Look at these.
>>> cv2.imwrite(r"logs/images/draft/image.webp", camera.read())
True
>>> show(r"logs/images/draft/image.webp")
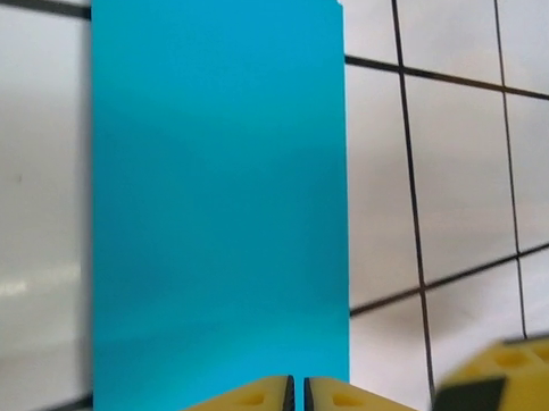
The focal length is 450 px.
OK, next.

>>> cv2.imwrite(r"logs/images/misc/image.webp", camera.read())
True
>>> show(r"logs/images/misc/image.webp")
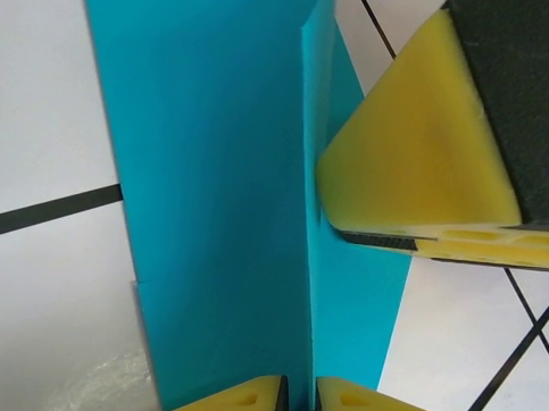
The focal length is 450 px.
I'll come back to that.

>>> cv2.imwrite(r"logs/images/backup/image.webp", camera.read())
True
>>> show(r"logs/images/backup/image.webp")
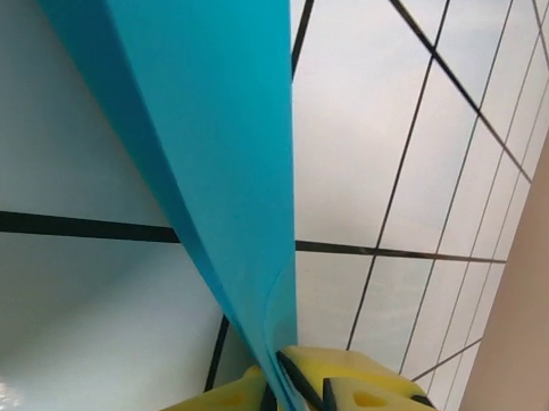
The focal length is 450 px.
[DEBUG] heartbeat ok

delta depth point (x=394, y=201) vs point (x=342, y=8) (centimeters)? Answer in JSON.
{"answer_cm": 7.2}
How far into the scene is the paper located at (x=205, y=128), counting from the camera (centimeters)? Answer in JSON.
{"answer_cm": 10.9}
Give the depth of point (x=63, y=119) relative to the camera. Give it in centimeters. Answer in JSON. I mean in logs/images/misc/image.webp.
{"answer_cm": 10.2}
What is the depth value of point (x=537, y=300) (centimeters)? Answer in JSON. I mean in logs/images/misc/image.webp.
{"answer_cm": 18.2}
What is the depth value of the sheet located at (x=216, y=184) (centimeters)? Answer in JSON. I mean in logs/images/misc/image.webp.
{"answer_cm": 11.5}
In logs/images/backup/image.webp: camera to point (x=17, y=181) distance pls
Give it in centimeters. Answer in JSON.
{"answer_cm": 8.6}
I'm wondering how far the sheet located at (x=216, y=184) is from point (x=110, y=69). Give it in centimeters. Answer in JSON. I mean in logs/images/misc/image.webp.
{"answer_cm": 3.7}
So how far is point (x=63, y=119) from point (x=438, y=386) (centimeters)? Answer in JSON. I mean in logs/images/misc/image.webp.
{"answer_cm": 12.6}
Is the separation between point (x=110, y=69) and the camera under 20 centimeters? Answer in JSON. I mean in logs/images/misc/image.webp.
{"answer": true}
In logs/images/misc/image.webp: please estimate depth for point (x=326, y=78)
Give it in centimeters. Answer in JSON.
{"answer_cm": 15.9}
